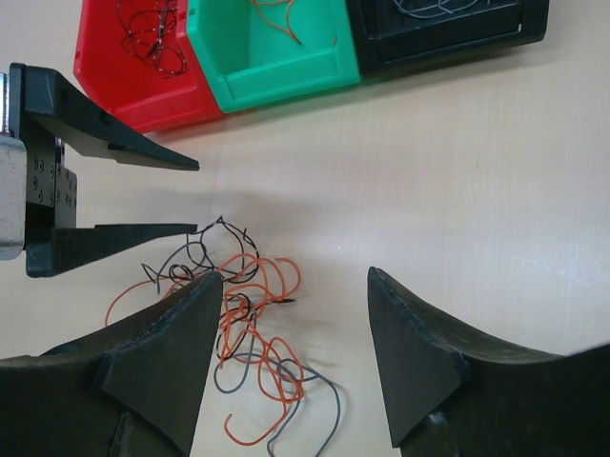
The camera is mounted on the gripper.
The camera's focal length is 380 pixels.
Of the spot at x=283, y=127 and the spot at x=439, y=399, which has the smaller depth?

The spot at x=439, y=399 is in front.

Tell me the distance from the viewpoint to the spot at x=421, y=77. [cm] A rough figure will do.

Estimated at 29 centimeters.

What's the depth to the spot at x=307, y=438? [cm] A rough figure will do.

Depth: 27 centimeters.

